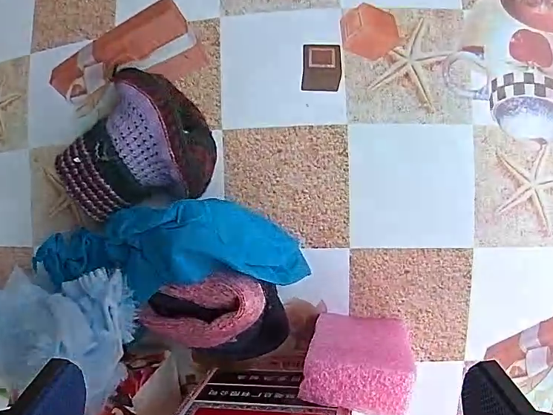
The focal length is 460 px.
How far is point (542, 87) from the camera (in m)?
0.204
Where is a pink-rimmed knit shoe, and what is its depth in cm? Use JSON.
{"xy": [216, 318], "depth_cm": 19.6}
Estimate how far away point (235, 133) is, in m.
0.237
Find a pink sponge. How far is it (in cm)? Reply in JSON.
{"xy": [361, 367], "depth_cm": 17.3}
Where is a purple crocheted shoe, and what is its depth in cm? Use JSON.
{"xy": [142, 151], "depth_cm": 20.4}
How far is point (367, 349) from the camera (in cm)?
19.0
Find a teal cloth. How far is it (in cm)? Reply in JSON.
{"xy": [194, 244], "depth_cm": 18.4}
